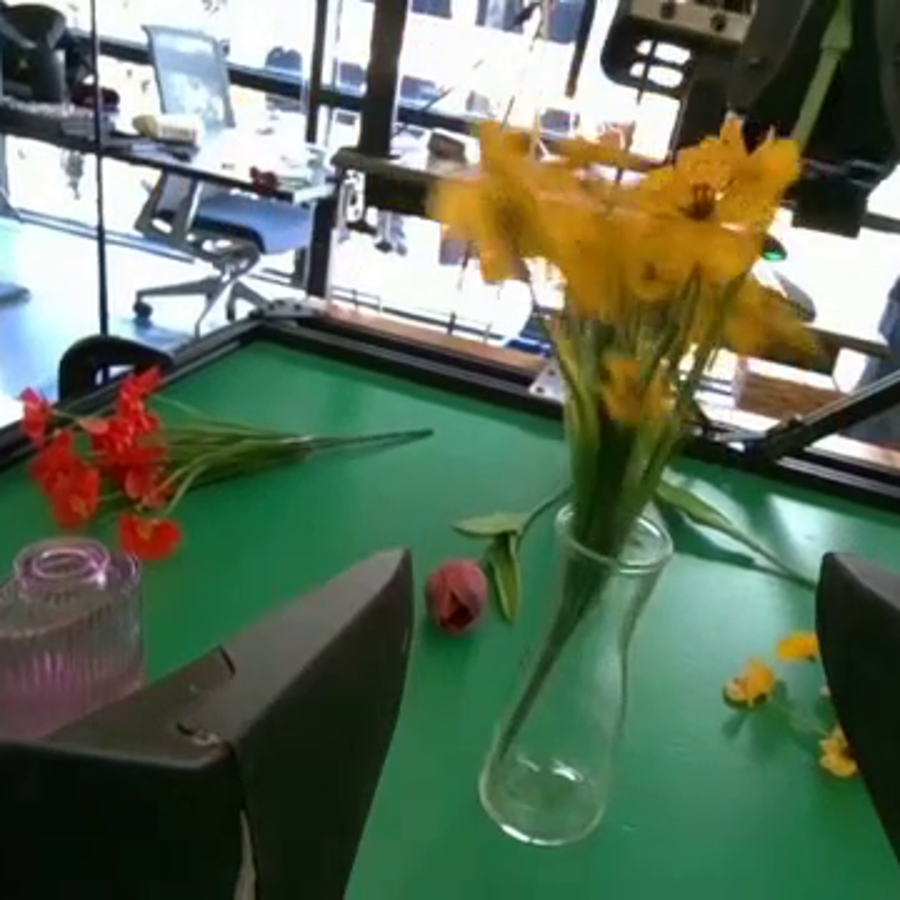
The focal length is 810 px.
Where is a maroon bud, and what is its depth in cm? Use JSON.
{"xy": [456, 586], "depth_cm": 45.3}
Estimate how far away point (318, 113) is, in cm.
328.6
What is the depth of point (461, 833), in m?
0.346
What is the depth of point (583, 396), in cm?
24.9
